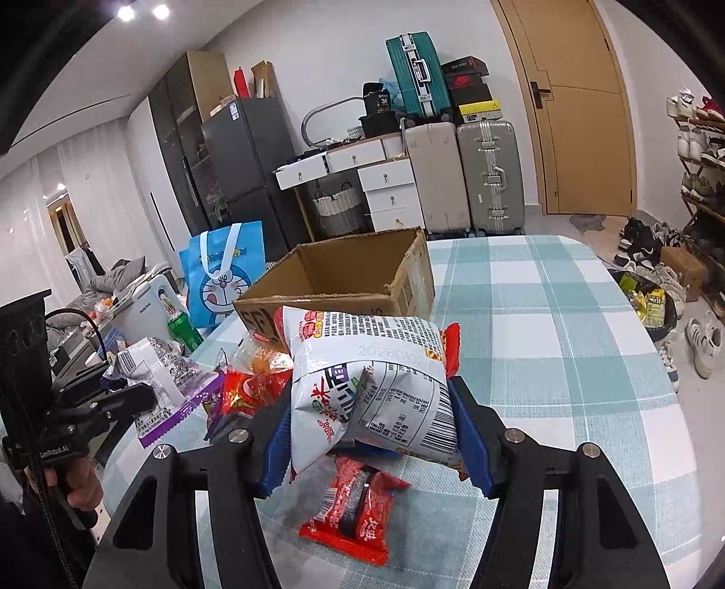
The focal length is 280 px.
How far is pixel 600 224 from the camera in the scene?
1.911m

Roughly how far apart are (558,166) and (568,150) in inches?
9.45

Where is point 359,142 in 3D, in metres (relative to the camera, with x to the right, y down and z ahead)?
(-0.132, -1.369, 1.930)

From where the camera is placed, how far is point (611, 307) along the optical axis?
29.3cm

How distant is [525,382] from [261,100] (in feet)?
10.156

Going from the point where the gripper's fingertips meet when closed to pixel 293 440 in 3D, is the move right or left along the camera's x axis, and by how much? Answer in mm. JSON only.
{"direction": "left", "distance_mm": 30}

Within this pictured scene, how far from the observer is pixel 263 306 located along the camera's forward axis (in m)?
0.305

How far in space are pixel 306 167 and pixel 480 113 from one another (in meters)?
1.534

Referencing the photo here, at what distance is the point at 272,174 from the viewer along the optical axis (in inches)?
92.83

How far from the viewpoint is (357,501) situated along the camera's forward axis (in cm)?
16.9

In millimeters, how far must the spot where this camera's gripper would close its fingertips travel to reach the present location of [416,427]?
33

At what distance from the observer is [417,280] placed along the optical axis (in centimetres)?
30.9

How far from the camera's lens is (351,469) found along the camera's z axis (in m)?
0.197

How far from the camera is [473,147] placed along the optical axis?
1.680 m

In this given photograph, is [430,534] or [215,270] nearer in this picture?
[430,534]

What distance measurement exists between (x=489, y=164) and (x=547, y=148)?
1.218 metres

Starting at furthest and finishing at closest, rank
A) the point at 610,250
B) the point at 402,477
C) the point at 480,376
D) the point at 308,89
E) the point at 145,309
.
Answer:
the point at 308,89 → the point at 610,250 → the point at 145,309 → the point at 480,376 → the point at 402,477

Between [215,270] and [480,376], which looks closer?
[480,376]

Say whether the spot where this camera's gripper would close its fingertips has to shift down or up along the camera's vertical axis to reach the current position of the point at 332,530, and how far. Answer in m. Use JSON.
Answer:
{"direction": "down", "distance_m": 0.126}

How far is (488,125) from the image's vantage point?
60.67 inches

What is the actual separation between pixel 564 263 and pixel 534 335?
8.90 inches

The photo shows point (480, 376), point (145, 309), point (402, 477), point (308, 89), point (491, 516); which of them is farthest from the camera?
point (308, 89)

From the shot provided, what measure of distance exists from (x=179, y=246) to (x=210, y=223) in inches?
33.35

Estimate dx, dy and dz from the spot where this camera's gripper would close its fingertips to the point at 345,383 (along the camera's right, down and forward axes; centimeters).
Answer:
(-1.1, -1.2, -3.5)

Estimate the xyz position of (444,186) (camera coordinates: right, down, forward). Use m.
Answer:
(0.531, -0.973, 1.945)

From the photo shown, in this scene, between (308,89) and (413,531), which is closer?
(413,531)

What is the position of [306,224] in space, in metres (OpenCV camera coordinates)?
(-0.693, -0.891, 2.642)
